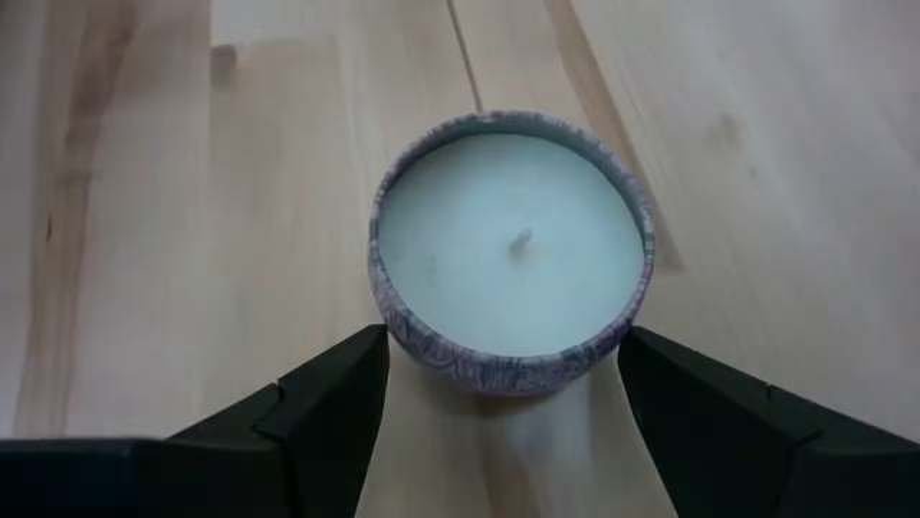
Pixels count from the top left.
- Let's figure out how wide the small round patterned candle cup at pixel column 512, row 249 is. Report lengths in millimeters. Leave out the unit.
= 58
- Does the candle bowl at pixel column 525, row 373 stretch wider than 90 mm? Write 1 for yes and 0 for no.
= 0
